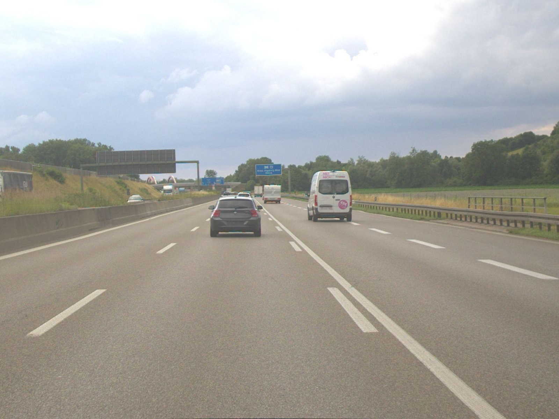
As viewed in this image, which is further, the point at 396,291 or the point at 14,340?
the point at 396,291

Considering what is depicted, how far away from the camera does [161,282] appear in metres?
20.2

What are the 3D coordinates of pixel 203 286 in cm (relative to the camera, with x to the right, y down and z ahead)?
(-123, 125, 1942)

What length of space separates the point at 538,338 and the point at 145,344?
4.11 m

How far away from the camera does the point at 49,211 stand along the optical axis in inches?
1560

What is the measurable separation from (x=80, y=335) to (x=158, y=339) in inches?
37.2

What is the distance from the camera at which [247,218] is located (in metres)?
39.7

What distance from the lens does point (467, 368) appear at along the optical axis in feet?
34.7

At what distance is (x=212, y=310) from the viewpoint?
51.0 ft

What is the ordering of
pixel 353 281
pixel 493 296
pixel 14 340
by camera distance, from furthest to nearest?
1. pixel 353 281
2. pixel 493 296
3. pixel 14 340

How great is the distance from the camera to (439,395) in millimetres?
9168

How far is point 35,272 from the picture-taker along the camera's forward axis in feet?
76.8

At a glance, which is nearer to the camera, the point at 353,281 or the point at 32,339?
the point at 32,339

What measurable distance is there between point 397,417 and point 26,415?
2.57 m

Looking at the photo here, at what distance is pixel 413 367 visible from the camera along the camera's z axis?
1042 centimetres

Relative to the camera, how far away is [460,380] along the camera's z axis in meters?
9.84

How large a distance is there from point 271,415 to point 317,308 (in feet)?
24.9

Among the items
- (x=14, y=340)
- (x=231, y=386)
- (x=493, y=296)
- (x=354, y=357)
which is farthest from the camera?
(x=493, y=296)

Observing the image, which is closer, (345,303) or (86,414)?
(86,414)

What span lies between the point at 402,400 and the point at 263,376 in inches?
62.1

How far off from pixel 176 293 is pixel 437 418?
10479 millimetres

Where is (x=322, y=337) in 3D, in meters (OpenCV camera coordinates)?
(0.46, 1.35, 12.80)

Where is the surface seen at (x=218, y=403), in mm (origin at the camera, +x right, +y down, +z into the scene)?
(-447, 1405, 8728)
